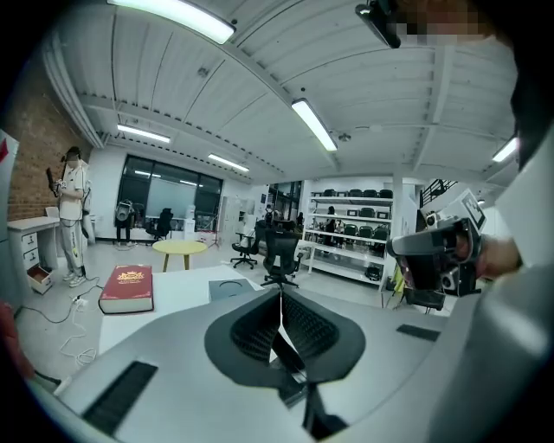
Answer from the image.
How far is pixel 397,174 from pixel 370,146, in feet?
The distance separating pixel 397,174 and pixel 370,146 is roughly 3.5 feet.
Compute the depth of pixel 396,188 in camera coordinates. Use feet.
The distance from the camera to pixel 396,188 comes out to 7.9 feet.
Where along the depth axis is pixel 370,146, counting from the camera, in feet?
The picture puts pixel 370,146 at a depth of 7.2 feet.
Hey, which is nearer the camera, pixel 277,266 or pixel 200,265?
From the camera's viewpoint, the closer of pixel 277,266 and pixel 200,265 is pixel 277,266.
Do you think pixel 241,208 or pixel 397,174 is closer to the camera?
Of pixel 241,208 and pixel 397,174, the lower depth value goes to pixel 397,174.
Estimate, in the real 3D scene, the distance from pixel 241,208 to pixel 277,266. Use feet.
Going straight from pixel 241,208 to pixel 277,266 covers 12.5 feet.
